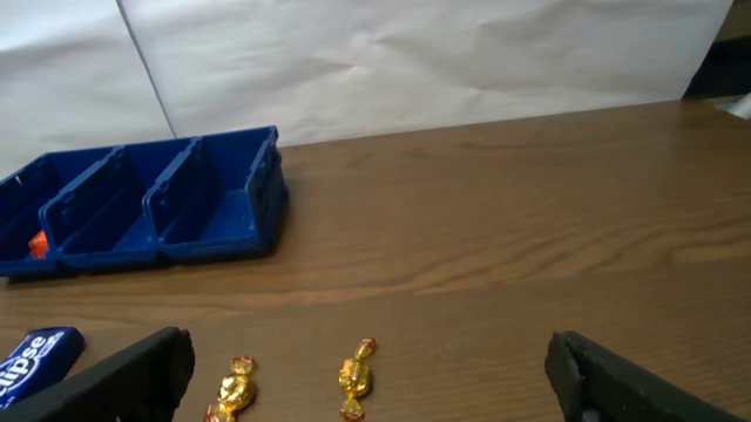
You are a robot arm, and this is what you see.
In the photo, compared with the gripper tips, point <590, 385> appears lower.
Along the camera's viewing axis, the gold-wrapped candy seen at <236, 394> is 0.26 m out.
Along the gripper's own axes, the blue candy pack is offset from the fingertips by 0.24 m left, 0.15 m down and 0.11 m forward.
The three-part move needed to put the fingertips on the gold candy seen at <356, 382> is 0.01 m left, 0.15 m down and 0.10 m forward.
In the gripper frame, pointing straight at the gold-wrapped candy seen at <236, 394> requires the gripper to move down.
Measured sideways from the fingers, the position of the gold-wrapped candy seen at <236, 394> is 0.09 m left.
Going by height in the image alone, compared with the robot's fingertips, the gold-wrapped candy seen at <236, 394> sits lower.
